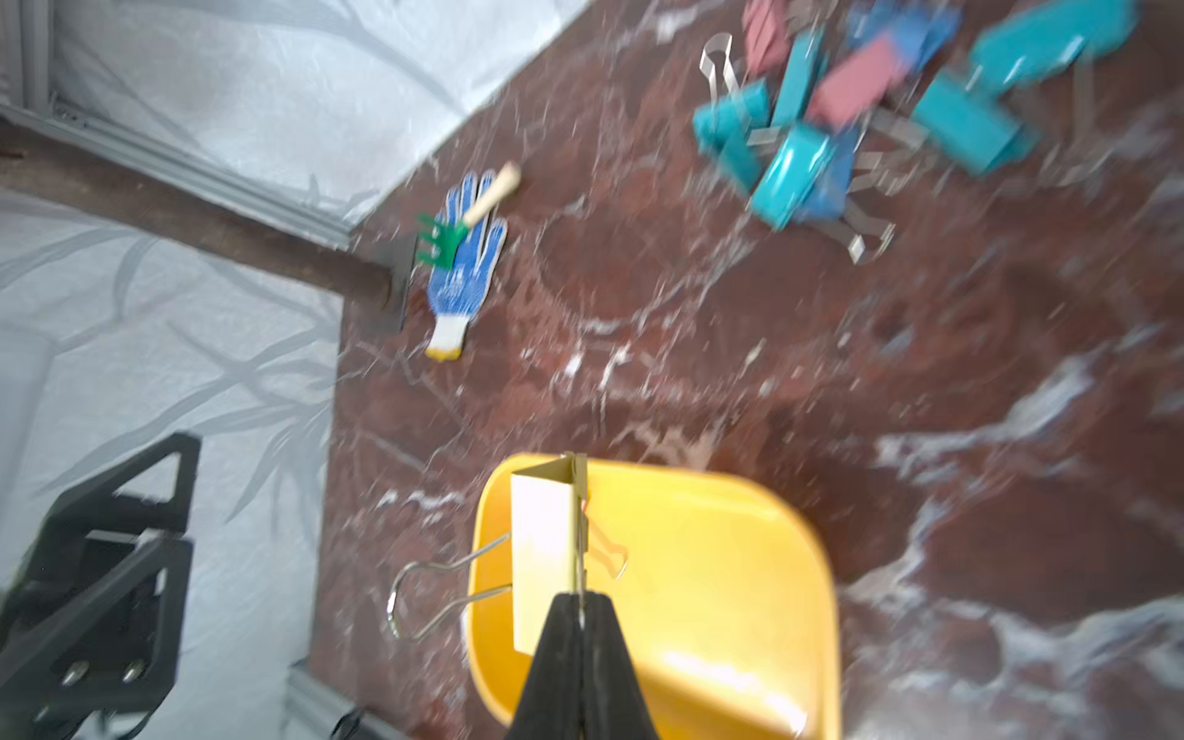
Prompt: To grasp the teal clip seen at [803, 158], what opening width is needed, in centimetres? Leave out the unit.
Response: 2.8

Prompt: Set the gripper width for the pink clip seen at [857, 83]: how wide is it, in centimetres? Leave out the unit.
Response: 3.0

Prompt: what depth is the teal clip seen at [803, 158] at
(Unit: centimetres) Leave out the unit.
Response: 24.5

